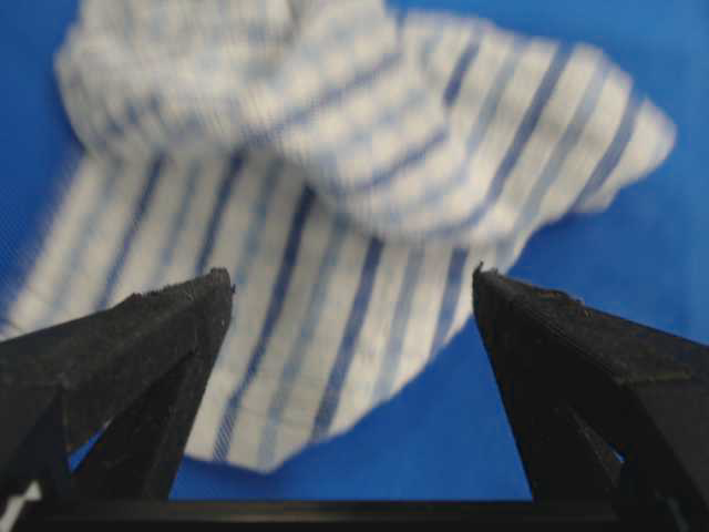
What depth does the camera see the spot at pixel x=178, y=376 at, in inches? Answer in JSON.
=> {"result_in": 5.6}
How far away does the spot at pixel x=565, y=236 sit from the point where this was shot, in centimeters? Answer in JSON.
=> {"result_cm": 24.6}
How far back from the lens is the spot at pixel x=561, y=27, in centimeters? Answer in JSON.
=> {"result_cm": 25.8}
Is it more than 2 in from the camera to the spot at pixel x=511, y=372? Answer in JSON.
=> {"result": true}
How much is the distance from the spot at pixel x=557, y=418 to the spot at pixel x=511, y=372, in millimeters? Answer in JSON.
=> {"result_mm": 13}
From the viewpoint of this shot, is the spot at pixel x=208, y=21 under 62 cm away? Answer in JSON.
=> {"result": true}
